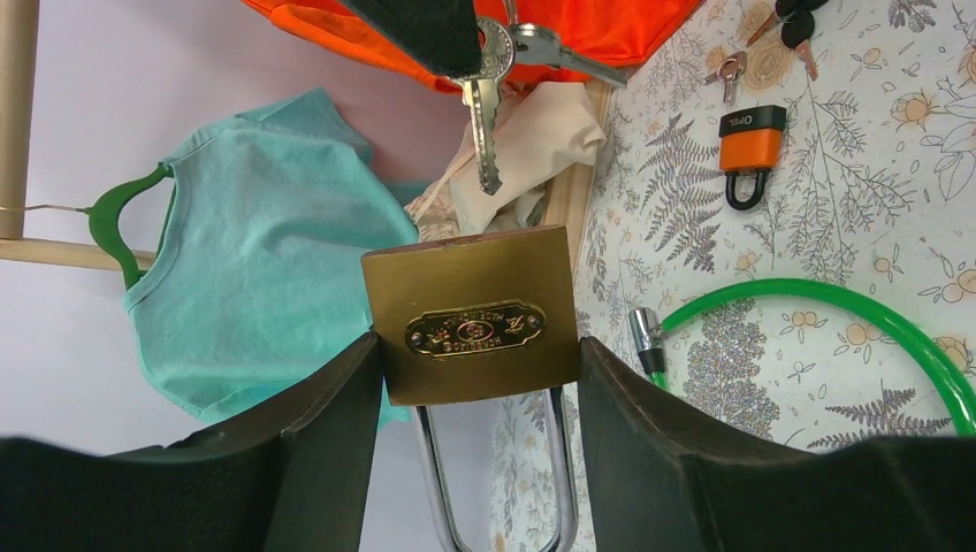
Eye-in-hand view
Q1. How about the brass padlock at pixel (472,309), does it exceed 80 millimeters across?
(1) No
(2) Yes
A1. (1) No

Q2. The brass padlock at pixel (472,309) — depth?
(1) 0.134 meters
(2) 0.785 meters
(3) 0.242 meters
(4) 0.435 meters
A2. (1) 0.134 meters

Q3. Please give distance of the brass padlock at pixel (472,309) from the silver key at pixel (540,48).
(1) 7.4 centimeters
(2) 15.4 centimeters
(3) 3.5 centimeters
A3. (1) 7.4 centimeters

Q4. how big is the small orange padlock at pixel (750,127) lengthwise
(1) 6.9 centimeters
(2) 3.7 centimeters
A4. (1) 6.9 centimeters

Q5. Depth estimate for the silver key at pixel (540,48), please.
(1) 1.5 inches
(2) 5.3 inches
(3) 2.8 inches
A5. (2) 5.3 inches

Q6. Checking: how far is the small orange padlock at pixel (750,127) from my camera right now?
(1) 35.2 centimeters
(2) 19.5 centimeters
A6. (1) 35.2 centimeters

